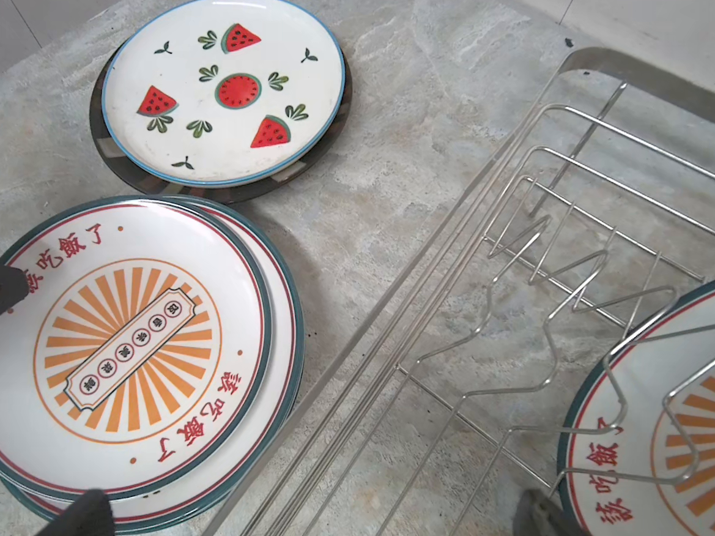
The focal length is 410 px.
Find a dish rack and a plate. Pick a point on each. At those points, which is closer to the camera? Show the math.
Dish rack: at (366, 517), depth ≈ 24.3 cm
Plate: at (223, 86), depth ≈ 36.4 cm
Comparison: 24.3 < 36.4
Answer: dish rack
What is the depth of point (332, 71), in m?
0.354
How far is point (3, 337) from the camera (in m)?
0.257
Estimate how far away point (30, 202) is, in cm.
34.6
